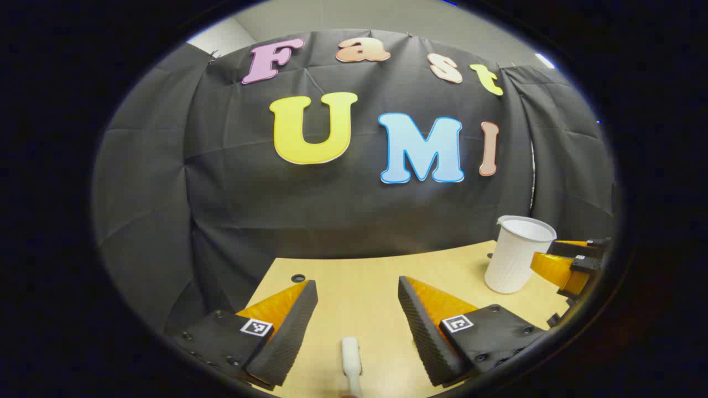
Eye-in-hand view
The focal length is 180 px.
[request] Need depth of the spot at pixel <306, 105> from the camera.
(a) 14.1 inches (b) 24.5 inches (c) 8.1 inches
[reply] (b)
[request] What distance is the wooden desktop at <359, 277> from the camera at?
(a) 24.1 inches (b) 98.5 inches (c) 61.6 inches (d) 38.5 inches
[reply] (a)
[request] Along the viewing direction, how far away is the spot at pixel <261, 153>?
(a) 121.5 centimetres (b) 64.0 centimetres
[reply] (b)
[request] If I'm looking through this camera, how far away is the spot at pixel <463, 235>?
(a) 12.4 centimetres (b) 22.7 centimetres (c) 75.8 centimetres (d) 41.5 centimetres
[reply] (c)
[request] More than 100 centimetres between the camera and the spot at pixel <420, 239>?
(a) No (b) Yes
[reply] (a)
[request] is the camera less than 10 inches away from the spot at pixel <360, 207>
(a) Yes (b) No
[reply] (b)
